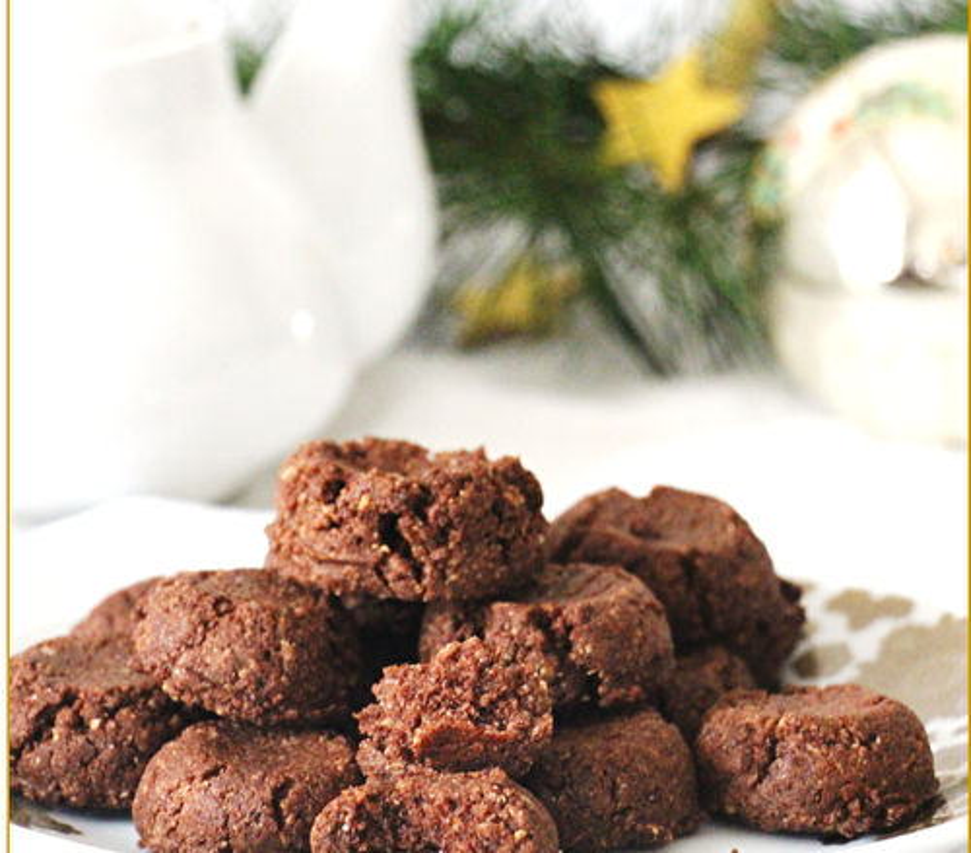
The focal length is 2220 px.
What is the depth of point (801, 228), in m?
0.531
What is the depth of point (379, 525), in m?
0.367
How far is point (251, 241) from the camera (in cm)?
48.5
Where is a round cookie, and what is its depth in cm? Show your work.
Location: (406, 521)
Edges: (276, 510), (544, 531)
Span in pixels = √((544 − 276)² + (531 − 510)²) = 269 px
True span ≈ 4.5 cm
Depth = focal length × true span ÷ span in pixels = 2220 × 4.5 ÷ 269 = 37.1 cm
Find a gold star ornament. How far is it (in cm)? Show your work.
Location: (665, 117)
Edges: (604, 140), (736, 92)
Span in pixels = √((736 − 604)² + (140 − 92)²) = 140 px
True span ≈ 3.6 cm
Depth = focal length × true span ÷ span in pixels = 2220 × 3.6 ÷ 140 = 57.1 cm
